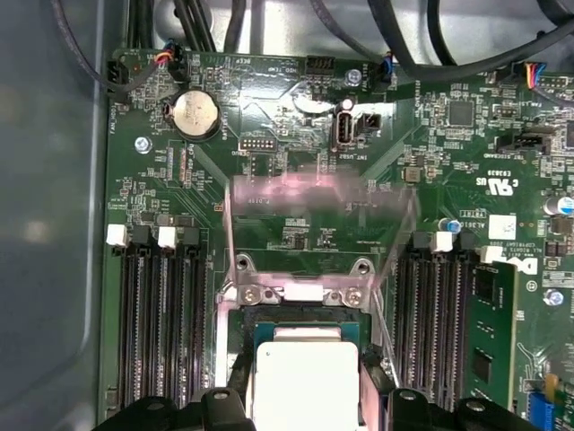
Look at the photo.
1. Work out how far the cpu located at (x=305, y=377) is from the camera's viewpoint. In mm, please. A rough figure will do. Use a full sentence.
The distance from the camera to the cpu located at (x=305, y=377) is 147 mm.
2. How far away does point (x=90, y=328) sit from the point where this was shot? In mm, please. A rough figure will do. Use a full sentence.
The camera depth at point (x=90, y=328) is 154 mm.
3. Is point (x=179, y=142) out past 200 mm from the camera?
No
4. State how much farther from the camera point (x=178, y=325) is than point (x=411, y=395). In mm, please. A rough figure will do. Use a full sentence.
With point (x=411, y=395) set to zero depth, point (x=178, y=325) sits at 51 mm.
